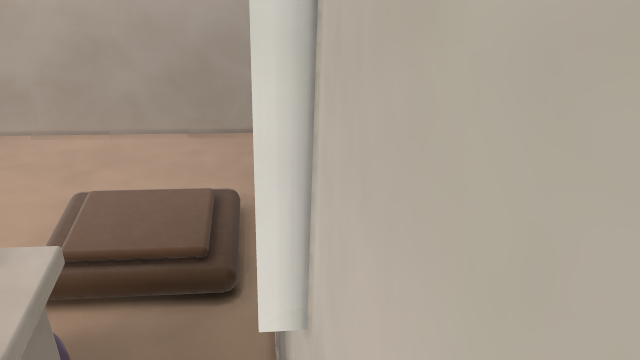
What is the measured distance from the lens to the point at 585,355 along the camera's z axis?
102 millimetres

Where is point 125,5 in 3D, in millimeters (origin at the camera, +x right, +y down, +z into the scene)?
(-1273, -1142, 3557)

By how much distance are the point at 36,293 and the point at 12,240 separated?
195.0cm

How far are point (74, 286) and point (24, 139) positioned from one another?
1927mm

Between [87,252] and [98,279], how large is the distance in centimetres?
14.3

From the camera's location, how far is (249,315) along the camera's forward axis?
2.457 metres

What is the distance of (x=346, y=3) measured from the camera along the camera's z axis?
0.361 metres

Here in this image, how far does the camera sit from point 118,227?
2.664 meters

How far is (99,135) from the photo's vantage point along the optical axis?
397.7cm

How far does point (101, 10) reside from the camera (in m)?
3.557

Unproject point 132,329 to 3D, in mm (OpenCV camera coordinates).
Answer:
(-814, 649, 2359)

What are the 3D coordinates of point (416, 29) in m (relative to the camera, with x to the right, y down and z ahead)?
(0.036, -0.057, 0.204)

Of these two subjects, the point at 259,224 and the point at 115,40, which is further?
the point at 115,40

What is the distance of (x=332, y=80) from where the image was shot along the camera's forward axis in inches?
17.19

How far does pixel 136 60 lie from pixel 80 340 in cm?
210.2

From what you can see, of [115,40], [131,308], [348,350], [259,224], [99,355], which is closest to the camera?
[348,350]

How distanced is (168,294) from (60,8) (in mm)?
2160

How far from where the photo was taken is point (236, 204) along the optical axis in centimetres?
303.6

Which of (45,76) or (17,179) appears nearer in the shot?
(17,179)

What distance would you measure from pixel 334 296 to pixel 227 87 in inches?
141.93

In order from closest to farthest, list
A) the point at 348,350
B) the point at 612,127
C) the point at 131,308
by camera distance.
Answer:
the point at 612,127 → the point at 348,350 → the point at 131,308

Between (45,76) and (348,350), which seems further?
(45,76)

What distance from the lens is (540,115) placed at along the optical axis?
116 millimetres
